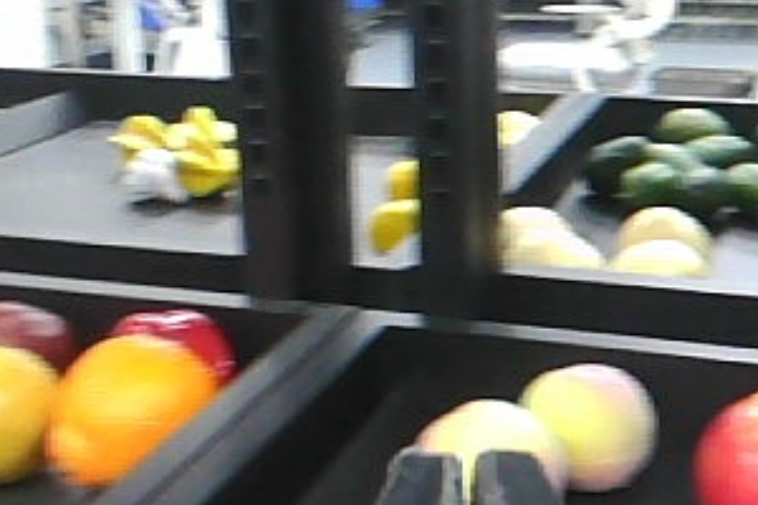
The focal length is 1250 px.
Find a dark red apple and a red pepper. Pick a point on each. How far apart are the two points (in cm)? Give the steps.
Dark red apple: pixel (6, 321), depth ~ 85.2 cm
Red pepper: pixel (185, 326), depth ~ 84.2 cm
Gap in the image plane ~ 12.3 cm
Depth gap = 85.2 - 84.2 = 1.0 cm
Total distance = sqrt(gap in the image plane**2 + depth gap**2) = sqrt(12.3**2 + 1.0**2) = 12.3 cm
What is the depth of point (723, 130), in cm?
148.5
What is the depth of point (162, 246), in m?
1.010
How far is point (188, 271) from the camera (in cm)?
99.7
